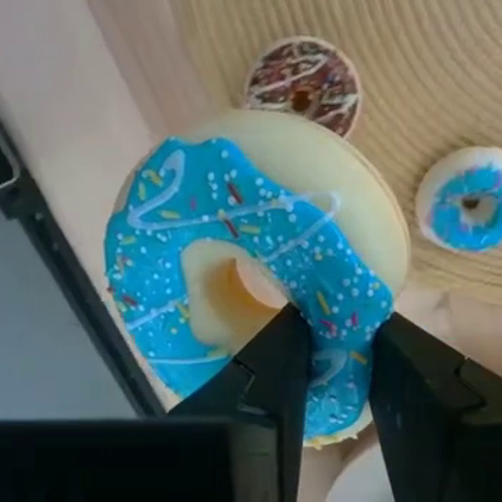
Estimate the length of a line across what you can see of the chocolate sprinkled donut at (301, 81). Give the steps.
Actual span ≈ 4.4 cm
Edges: (256, 65), (360, 96)
Apparent span = √((360 − 256)² + (96 − 65)²) = 109 px
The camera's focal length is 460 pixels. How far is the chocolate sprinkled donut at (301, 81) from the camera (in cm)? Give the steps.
Depth = focal length × actual span / apparent span = 460 × 4.4 / 109 = 18.6 cm
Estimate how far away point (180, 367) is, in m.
0.114
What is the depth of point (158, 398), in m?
0.285
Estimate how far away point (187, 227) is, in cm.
9.8
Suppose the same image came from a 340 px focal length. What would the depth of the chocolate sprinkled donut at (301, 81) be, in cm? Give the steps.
Depth = focal length × actual span / apparent span = 340 × 4.4 / 109 = 13.7 cm
